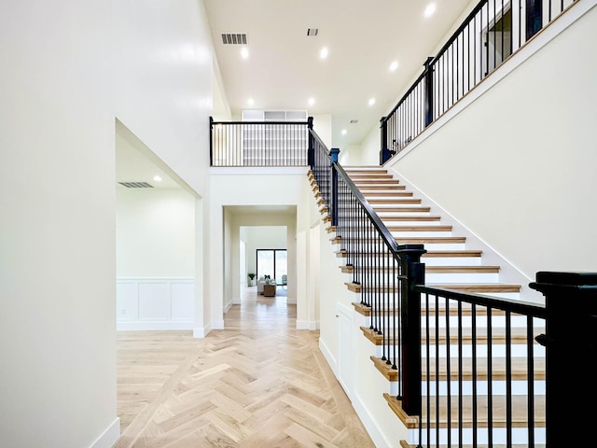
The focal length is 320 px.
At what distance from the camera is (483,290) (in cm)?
273

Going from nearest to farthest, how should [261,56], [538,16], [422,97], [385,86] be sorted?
[538,16] < [422,97] < [261,56] < [385,86]

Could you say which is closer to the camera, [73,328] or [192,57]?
[73,328]

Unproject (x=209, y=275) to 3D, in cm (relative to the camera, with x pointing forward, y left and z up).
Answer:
(565, 157, -91)

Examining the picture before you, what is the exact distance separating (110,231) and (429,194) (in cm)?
381

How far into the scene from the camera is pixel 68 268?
72.4 inches

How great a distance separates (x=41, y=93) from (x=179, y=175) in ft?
8.17

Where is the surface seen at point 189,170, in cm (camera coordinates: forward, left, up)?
(463, 157, 77)

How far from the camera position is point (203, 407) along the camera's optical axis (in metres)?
2.87

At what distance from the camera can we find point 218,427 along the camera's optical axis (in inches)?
99.7

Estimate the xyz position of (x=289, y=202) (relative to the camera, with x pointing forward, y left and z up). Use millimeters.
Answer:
(6168, 170, 422)

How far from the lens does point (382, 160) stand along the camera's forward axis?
6527 mm

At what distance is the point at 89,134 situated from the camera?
2051 millimetres

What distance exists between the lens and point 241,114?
9.89m

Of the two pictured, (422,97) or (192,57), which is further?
(422,97)

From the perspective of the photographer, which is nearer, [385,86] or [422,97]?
[422,97]

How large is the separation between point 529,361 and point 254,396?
2.67 meters

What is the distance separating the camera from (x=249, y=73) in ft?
25.2

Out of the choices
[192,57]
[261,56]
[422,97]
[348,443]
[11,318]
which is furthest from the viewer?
[261,56]

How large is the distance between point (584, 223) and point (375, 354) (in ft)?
5.52

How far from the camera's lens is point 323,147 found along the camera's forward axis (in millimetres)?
4691

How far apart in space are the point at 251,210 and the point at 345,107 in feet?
14.0

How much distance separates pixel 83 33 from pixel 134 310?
4.98m
